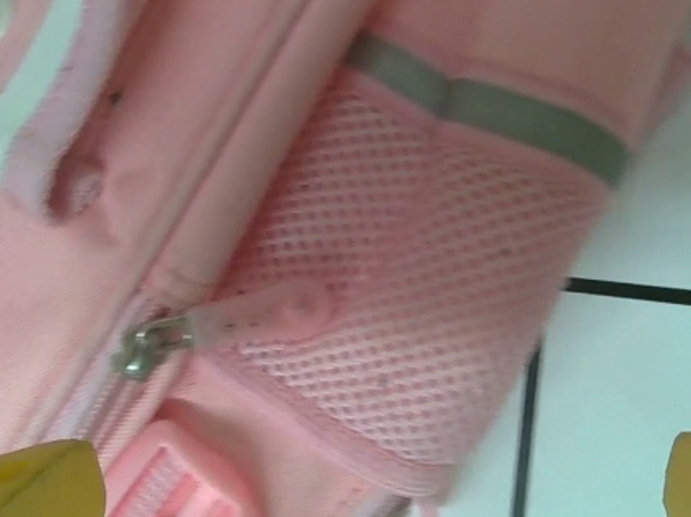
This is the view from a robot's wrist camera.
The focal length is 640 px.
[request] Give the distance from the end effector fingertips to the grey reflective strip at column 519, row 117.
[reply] The gap from the gripper tips to the grey reflective strip at column 519, row 117 is around 6.9 centimetres.
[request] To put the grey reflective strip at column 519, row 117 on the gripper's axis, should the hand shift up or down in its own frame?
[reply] In the tool frame, pointing straight at the grey reflective strip at column 519, row 117 requires the gripper to move up.
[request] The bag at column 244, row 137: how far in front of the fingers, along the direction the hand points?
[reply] Depth-wise, along the approach, the bag at column 244, row 137 lies in front of the fingers by 5.7 centimetres.
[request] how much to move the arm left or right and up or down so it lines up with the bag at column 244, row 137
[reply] Along its own axes, the gripper should go toward the bag at column 244, row 137 by 2.7 centimetres to the left and 3.2 centimetres up.
